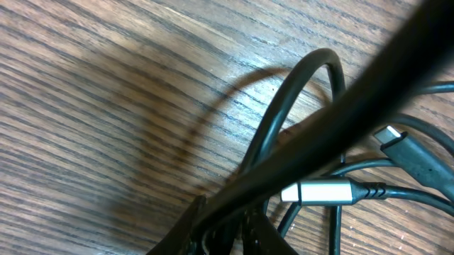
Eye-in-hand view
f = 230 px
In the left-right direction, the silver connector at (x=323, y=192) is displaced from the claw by 4.1 cm right.
